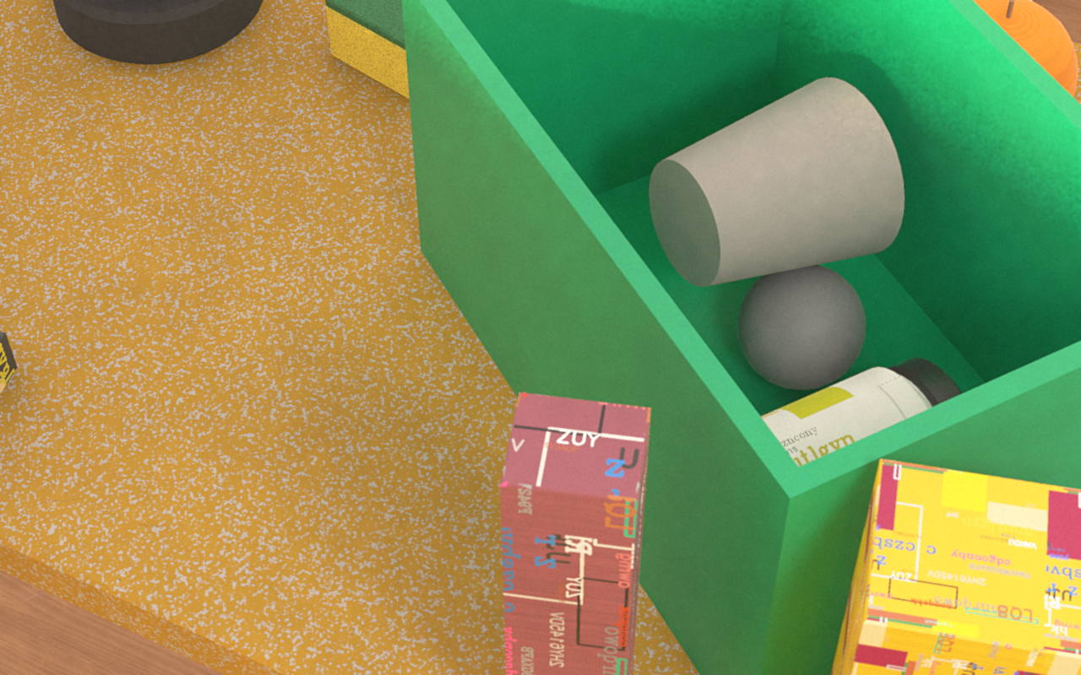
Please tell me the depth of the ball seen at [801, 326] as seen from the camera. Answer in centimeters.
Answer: 81.5 cm
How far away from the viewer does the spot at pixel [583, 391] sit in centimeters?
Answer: 76.8 cm
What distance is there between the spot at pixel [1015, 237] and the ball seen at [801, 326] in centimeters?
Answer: 9.7 cm
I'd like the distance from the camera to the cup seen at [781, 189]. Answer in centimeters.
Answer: 78.7 cm
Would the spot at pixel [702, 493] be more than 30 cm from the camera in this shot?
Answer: yes
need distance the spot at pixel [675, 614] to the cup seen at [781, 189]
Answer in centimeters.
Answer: 18.1 cm
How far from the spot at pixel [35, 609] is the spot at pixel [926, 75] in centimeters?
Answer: 131.2 cm
